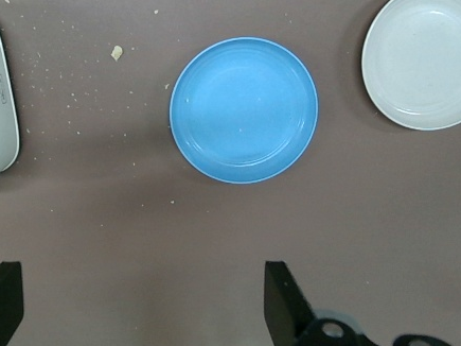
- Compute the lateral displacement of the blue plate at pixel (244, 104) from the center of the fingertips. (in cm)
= 11.0 right
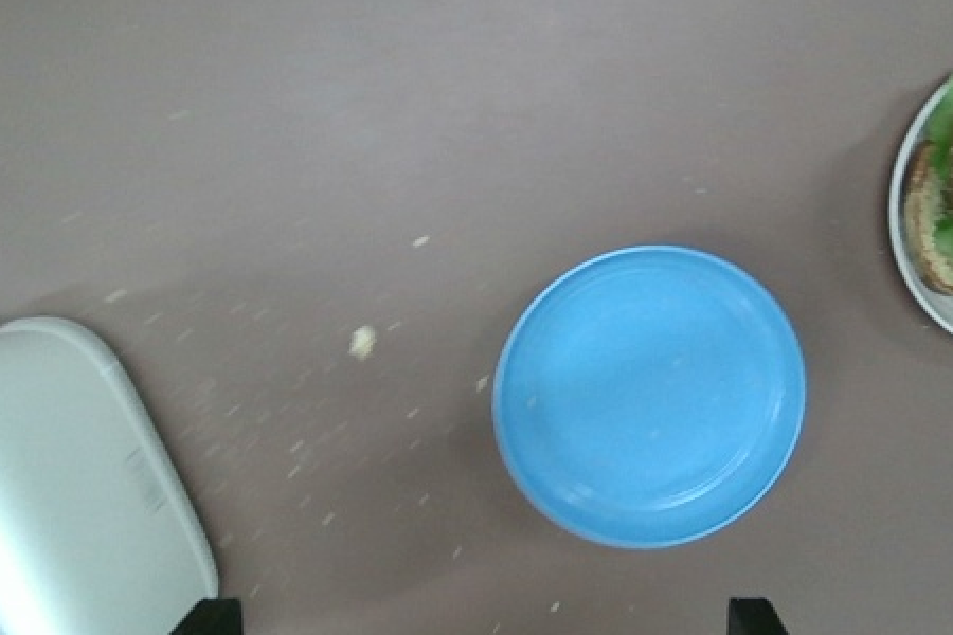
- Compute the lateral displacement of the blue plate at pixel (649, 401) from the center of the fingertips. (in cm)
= 8.1 right
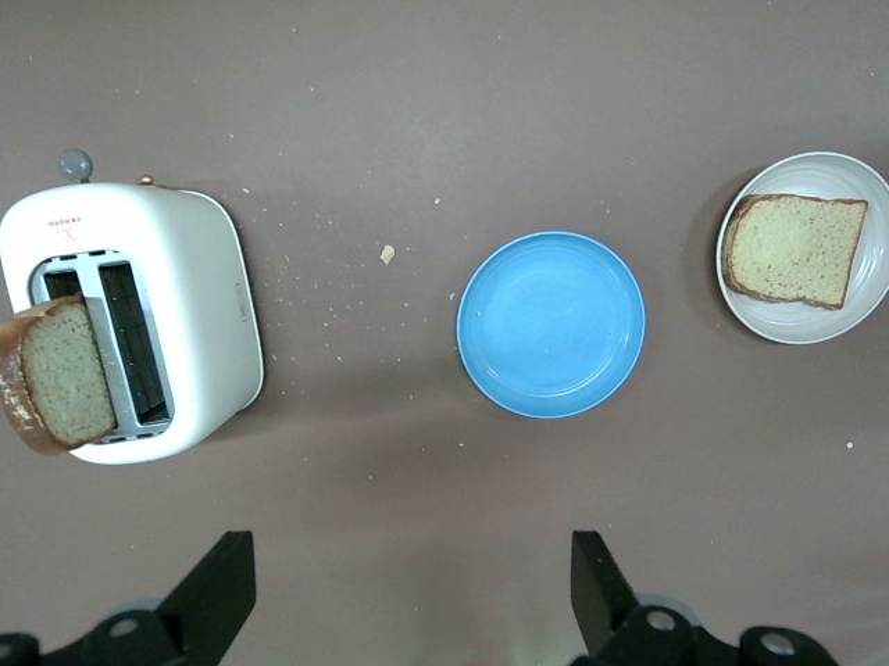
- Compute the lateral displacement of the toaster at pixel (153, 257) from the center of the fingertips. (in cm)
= 21.3 left
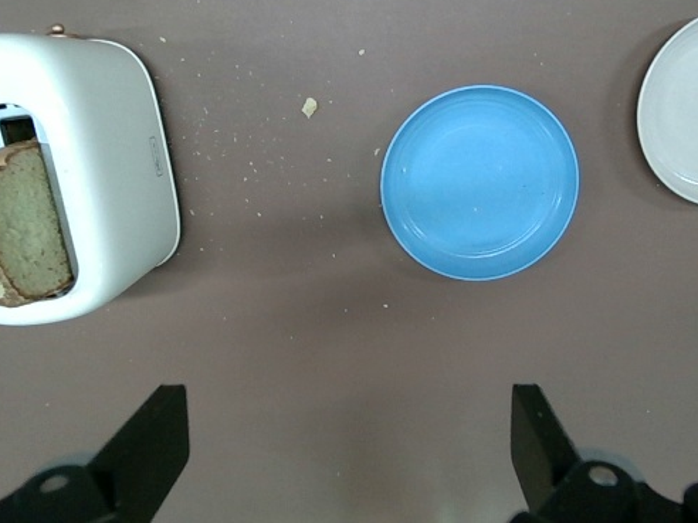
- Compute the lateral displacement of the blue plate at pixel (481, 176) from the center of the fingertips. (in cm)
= 10.7 right
